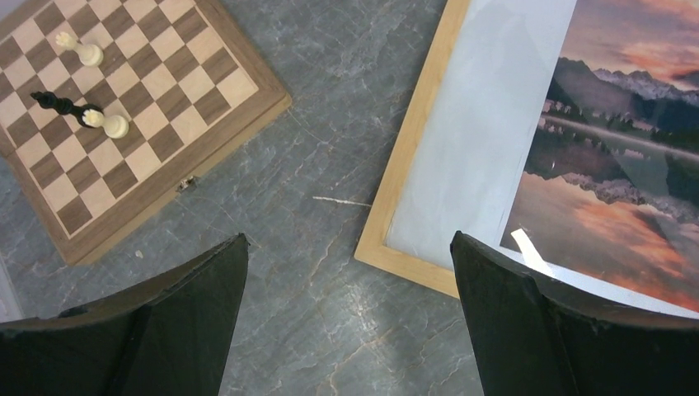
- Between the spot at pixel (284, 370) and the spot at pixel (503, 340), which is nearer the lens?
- The spot at pixel (503, 340)
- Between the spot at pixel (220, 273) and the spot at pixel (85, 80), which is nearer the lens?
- The spot at pixel (220, 273)
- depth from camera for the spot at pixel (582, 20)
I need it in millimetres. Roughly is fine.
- 353 millimeters
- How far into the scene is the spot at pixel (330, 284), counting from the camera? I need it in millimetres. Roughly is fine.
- 354 millimeters
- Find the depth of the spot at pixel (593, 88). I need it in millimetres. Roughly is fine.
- 344 millimeters
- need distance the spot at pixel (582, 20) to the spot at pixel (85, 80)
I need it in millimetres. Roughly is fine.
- 521 millimeters
